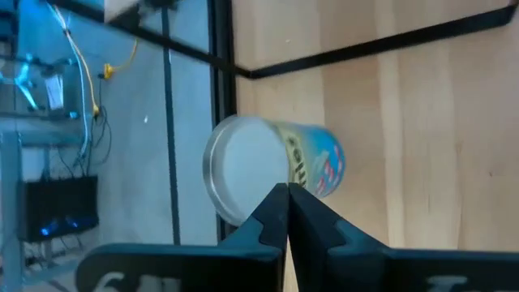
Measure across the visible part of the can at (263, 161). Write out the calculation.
Physical span ~ 11.2 cm
Edges: (204, 181), (335, 137)
Apparent span = sqrt((335 - 204)**2 + (181 - 137)**2) = 138 px
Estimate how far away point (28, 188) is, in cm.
193.1
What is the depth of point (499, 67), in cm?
16.6
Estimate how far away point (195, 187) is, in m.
1.565
